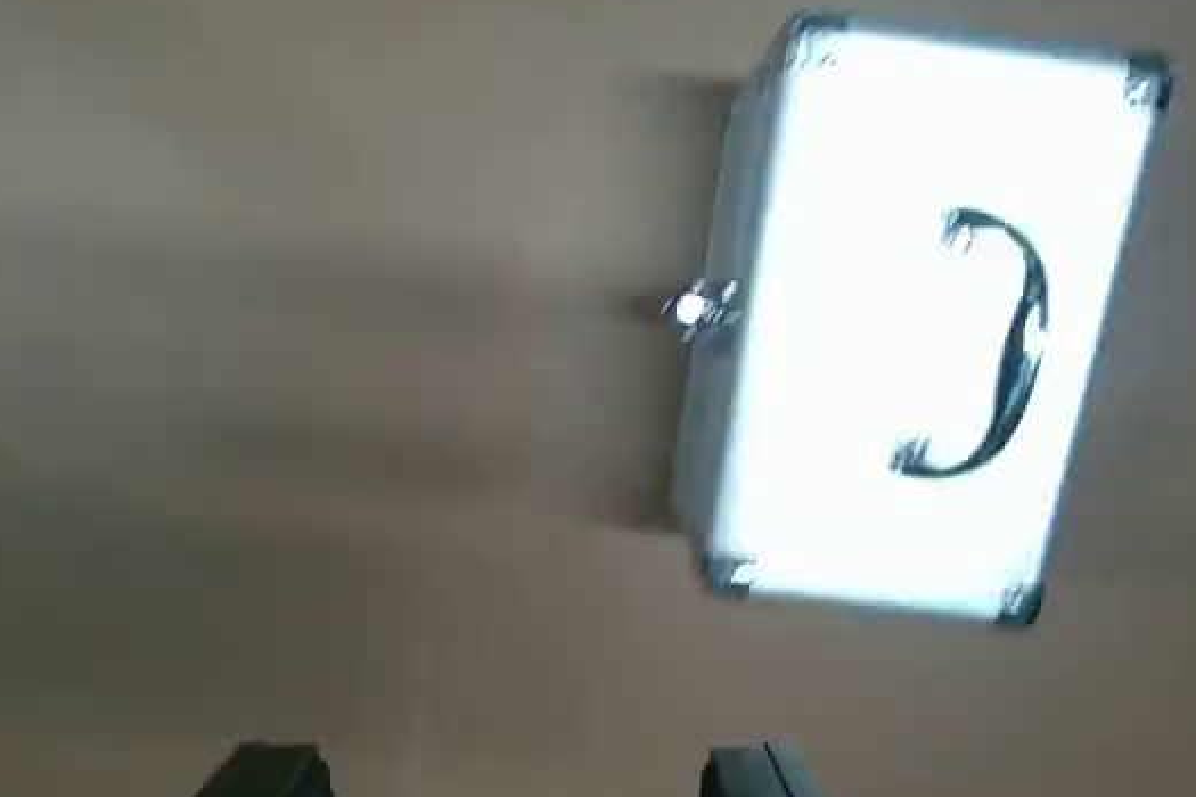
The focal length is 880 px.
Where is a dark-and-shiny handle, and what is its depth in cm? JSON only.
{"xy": [1019, 363], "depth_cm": 38.8}
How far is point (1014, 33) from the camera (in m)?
0.48
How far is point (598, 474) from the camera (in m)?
0.54
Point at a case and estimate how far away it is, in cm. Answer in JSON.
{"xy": [889, 319], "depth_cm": 38.7}
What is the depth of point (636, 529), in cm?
54.9
